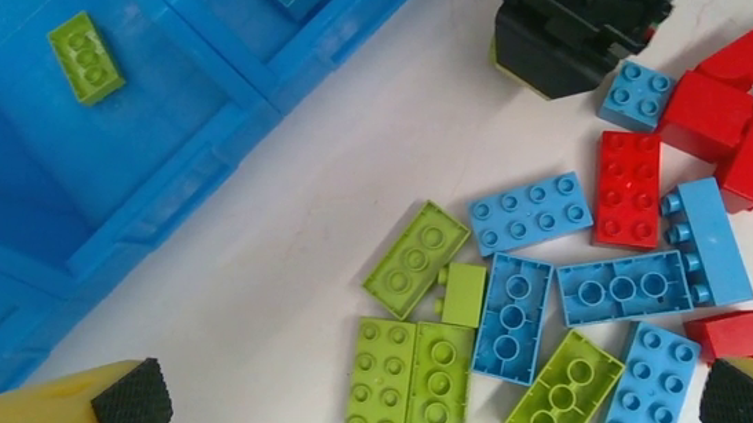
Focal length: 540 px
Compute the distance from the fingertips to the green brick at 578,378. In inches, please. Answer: About 8.2 inches.
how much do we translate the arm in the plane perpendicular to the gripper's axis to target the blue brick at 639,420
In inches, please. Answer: 4.1 inches right; 5.8 inches down.
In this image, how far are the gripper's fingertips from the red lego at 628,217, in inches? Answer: About 8.9 inches.
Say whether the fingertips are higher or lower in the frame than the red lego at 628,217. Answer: Lower.
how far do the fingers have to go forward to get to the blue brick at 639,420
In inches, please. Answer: About 4.8 inches.
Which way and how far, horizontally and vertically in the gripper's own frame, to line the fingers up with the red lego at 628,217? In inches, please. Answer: 4.3 inches right; 2.7 inches down.
